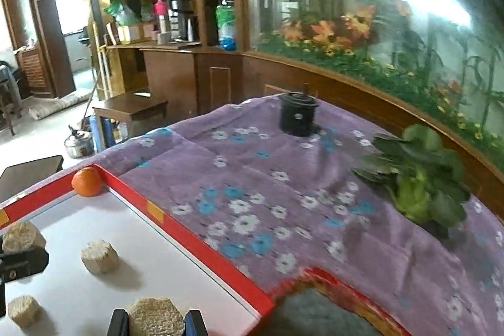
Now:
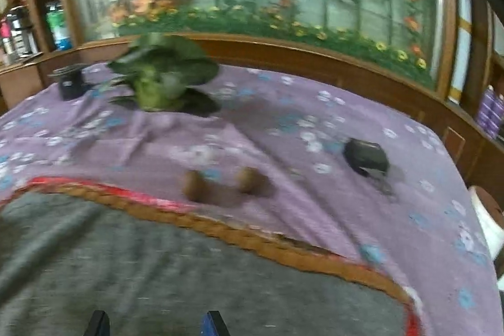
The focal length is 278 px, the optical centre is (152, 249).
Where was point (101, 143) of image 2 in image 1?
[368, 240]
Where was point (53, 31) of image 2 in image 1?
[219, 26]
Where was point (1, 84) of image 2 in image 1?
[147, 60]
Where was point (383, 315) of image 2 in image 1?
out of view
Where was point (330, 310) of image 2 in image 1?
out of view
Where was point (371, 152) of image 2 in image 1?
out of view
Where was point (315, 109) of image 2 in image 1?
[497, 258]
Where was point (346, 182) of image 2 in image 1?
out of view
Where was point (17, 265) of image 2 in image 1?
out of view
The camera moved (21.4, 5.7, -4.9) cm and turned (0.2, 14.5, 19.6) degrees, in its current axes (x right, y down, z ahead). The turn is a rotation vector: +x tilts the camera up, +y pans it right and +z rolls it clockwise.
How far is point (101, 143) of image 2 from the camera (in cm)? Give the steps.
Match in image 1: (368, 240)
Lens distortion: too large to triangulate
Depth by eye ≈ 32.5 cm
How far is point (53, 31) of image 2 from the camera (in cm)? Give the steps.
Match in image 1: (219, 26)
Lens distortion: too large to triangulate
Depth by eye ≈ 108.7 cm
